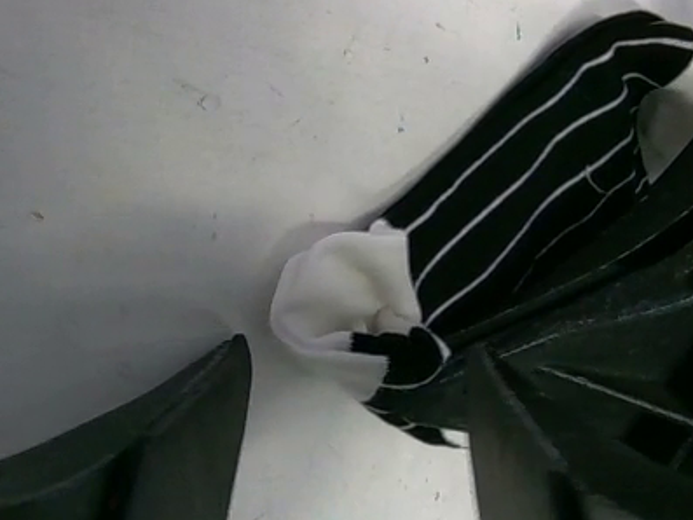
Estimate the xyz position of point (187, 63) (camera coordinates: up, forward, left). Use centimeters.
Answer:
(3.5, 12.5, 2.8)

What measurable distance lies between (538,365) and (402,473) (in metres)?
0.068

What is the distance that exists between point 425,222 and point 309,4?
6.2 centimetres

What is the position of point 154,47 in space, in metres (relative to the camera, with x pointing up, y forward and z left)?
(0.037, 0.120, 0.033)

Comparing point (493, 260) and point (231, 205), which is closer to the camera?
point (231, 205)

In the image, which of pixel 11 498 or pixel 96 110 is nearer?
pixel 11 498

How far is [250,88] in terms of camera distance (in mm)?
135

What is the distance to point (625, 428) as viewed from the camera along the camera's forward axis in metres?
0.181

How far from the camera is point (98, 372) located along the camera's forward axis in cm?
13.3

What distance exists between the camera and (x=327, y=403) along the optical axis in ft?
0.592

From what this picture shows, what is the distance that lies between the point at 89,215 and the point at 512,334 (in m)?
0.103

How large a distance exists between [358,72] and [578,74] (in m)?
0.075

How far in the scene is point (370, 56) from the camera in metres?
0.152

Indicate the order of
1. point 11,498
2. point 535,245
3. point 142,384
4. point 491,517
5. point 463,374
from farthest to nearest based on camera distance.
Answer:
point 535,245 → point 463,374 → point 142,384 → point 491,517 → point 11,498

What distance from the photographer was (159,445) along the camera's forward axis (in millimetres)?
90

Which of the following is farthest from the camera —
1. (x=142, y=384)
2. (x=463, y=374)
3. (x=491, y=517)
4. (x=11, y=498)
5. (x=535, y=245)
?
(x=535, y=245)

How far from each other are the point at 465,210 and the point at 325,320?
49 millimetres

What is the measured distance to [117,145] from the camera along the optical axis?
12.2 cm

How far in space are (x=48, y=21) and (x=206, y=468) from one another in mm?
74

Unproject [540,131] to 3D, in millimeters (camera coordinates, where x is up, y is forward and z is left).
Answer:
(36, 189, -54)

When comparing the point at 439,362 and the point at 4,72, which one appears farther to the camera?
the point at 439,362

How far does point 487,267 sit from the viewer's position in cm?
19.0

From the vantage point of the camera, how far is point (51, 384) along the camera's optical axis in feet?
0.420
